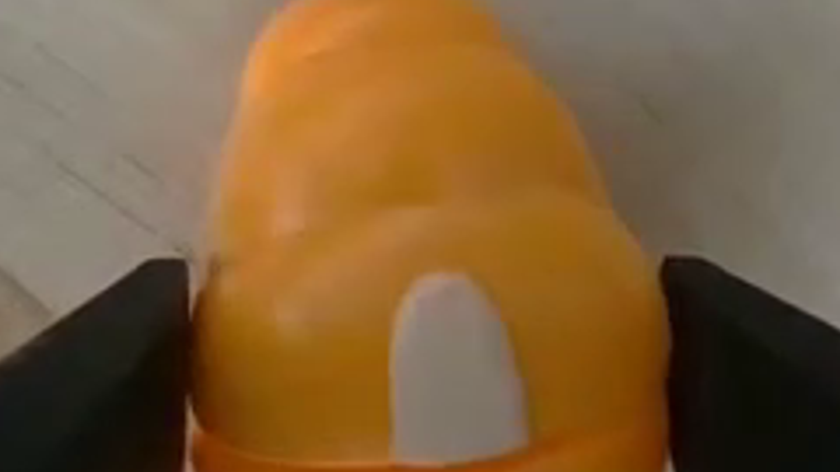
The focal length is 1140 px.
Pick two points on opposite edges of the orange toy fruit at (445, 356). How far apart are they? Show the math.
True size ≈ 3.9 cm
Edge pixels: (197, 356), (666, 356)
Size in the image = 666 - 197 = 469 px
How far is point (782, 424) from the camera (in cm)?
8.0
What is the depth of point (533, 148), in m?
0.10
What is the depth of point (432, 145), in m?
0.09
